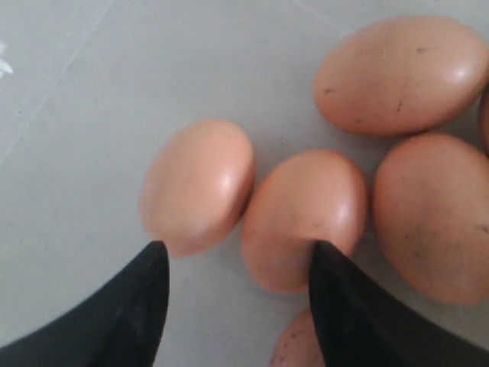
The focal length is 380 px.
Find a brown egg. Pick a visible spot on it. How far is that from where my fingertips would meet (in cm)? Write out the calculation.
Where the fingertips would meet: pixel (241, 267), depth ≈ 12.0 cm
Brown egg: pixel (405, 74), depth ≈ 11.8 cm
Forward = object depth − fingertip depth = 11.8 − 12.0 = -0.2 cm
Right of the fingertips ≈ 5.1 cm
Down from the fingertips ≈ -6.1 cm
Straight-line distance = √(forward² + right² + down²) = √((-0.2)² + 5.1² + (-6.1)²) = 8.0 cm
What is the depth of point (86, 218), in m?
0.197
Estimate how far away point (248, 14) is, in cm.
18.0
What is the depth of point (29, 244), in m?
0.206
